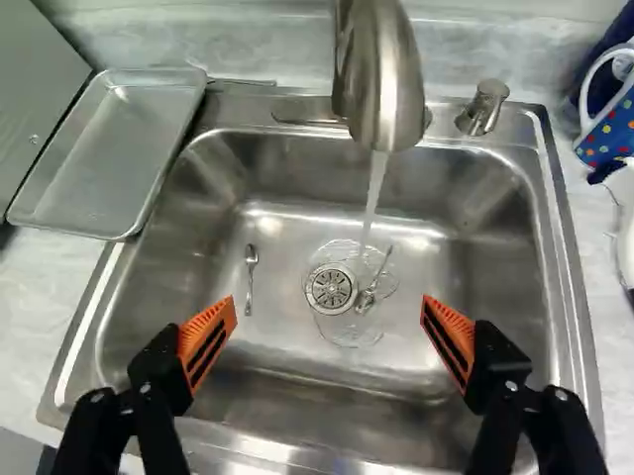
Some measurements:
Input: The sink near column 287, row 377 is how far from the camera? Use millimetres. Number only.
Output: 459
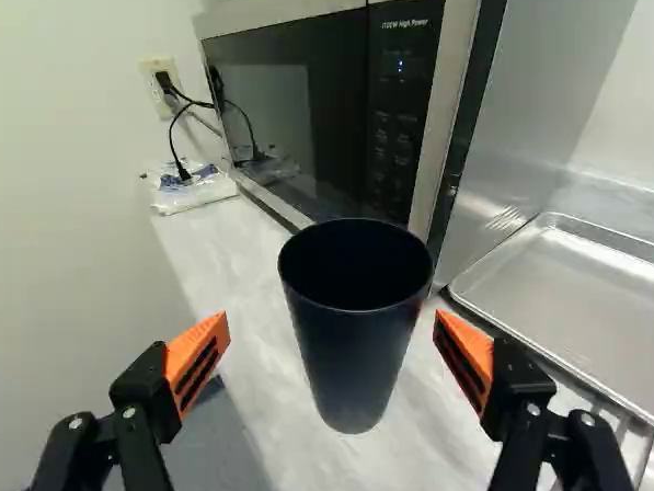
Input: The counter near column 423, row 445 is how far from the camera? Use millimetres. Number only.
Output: 208
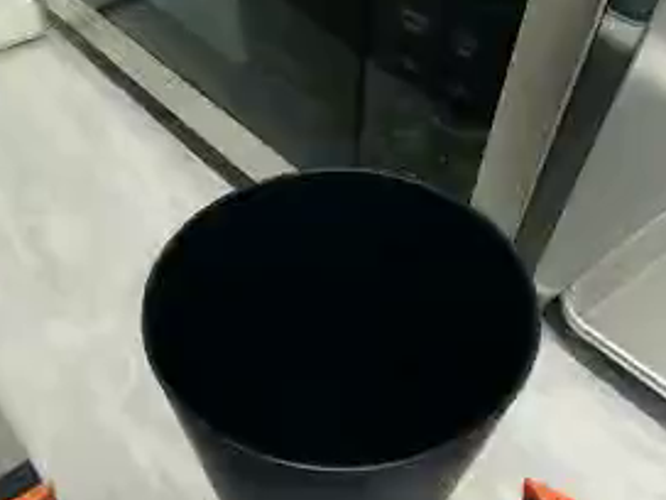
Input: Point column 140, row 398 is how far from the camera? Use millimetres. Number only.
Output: 301
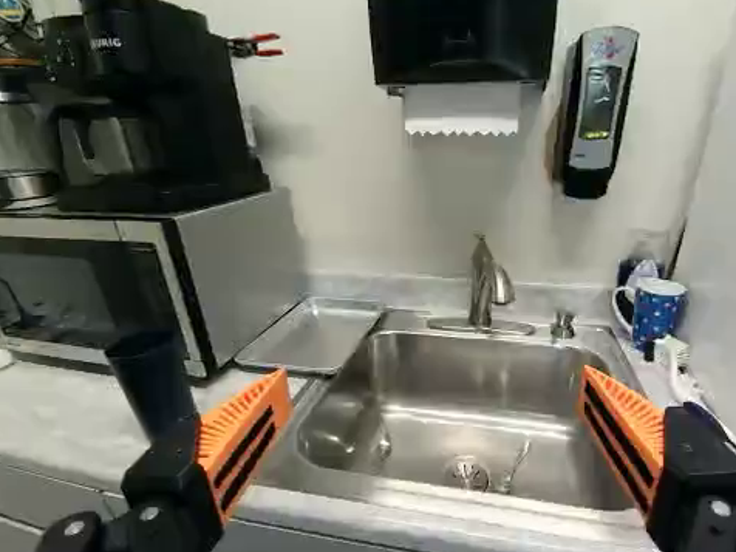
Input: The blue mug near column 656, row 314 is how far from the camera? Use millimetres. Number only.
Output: 655
